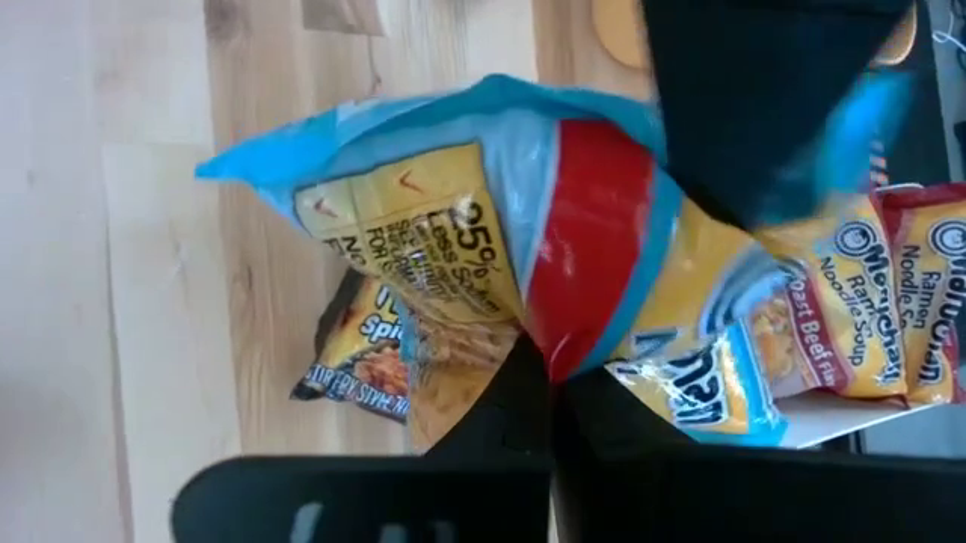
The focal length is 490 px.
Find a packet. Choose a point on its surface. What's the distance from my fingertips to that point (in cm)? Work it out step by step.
Where the fingertips would meet: at (537, 359), depth ≈ 10.9 cm
Packet: at (924, 210), depth ≈ 29.1 cm
Forward = object depth − fingertip depth = 29.1 − 10.9 = 18.2 cm
Right of the fingertips ≈ 25.0 cm
Down from the fingertips ≈ -5.8 cm
Total distance = √(forward² + right² + down²) = √(18.2² + 25.0² + (-5.8)²) = 31.5 cm
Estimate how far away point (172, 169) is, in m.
0.22
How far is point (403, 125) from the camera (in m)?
0.09
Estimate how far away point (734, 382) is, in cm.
11.2
